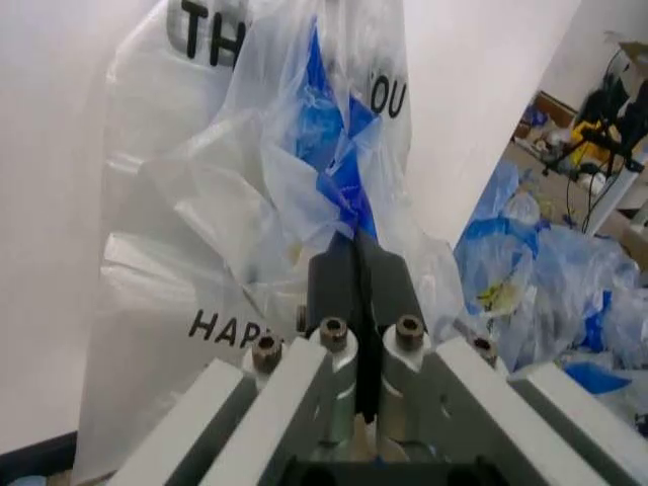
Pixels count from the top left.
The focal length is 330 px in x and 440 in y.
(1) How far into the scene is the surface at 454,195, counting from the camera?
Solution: The surface at 454,195 sits about 0.62m away.
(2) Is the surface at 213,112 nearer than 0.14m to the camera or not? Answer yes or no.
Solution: no
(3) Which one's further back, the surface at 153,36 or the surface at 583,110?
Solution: The surface at 583,110 is farther.
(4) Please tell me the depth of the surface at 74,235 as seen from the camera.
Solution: 0.29m or so.
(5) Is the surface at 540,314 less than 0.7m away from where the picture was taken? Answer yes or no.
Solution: no
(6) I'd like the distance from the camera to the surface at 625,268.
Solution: About 0.93m.
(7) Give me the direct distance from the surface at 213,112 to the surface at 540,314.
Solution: About 0.91m.
